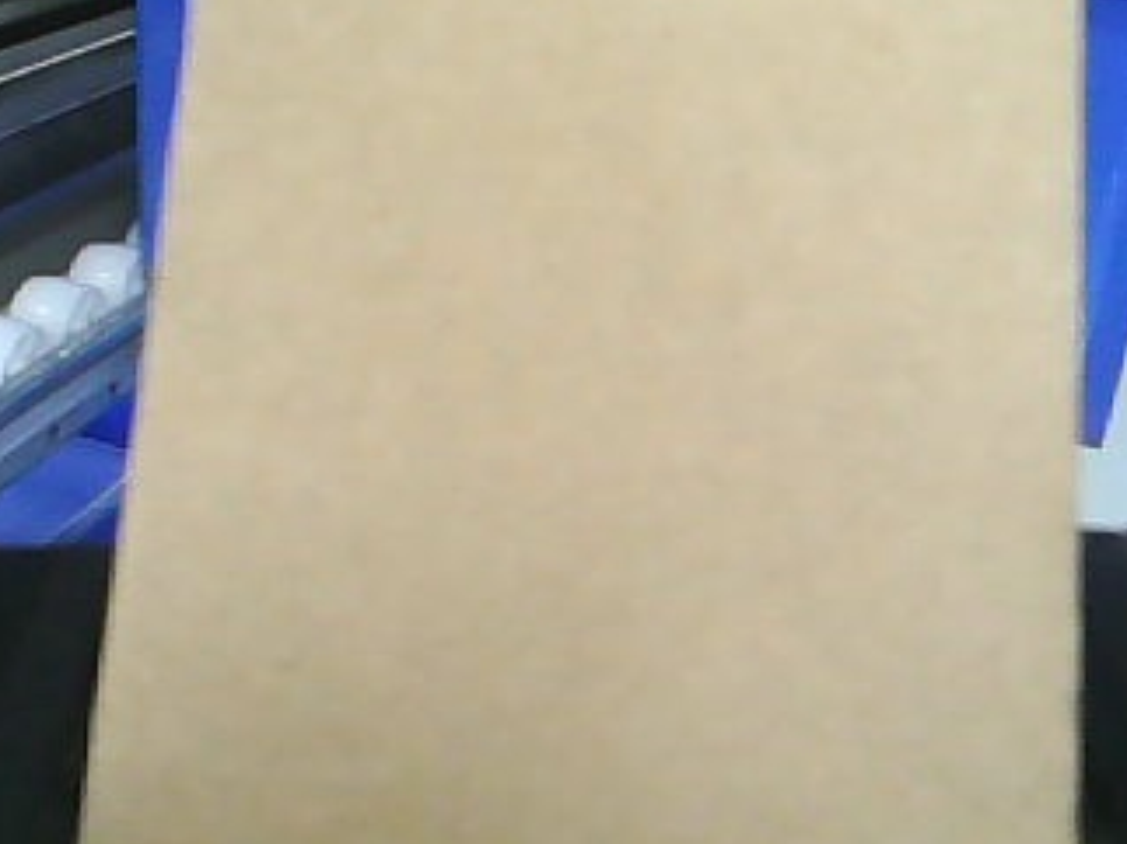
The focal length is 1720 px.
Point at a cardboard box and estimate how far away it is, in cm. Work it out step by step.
Location: (607, 99)
Edge pixels: (165, 233), (1079, 236)
Span in the image = sqrt((1079 - 165)^2 + (236 - 233)^2) = 914 px
Physical span: about 4.5 cm
Depth = focal length * physical span / span in the image = 1720 * 4.5 / 914 = 8.5 cm
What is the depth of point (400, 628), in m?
0.084
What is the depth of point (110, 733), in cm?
8.3
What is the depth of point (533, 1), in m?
0.087
